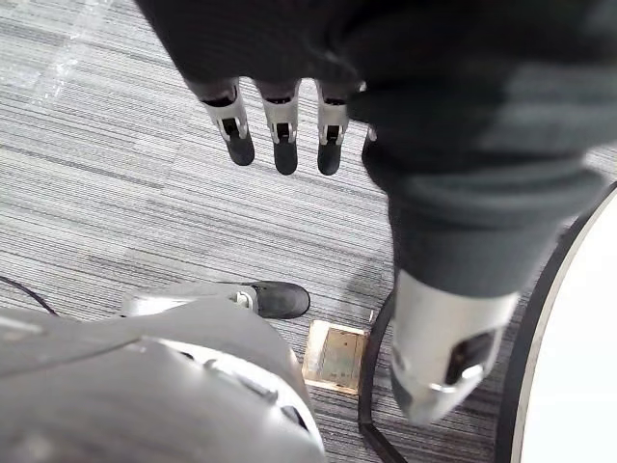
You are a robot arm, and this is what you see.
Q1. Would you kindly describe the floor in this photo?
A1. Grey streaked carpet

Q2. Along the viewing direction, how far away is the spot at column 36, row 246 (cm)?
A2. 52.4 cm from the camera.

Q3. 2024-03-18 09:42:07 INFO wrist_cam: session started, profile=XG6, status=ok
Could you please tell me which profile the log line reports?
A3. The log line reports the profile as XG6.

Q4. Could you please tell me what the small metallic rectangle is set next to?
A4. A curved black bar

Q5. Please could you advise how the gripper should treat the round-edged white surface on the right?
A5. Approach its dark rim slowly and avoid bumping or scraping it.

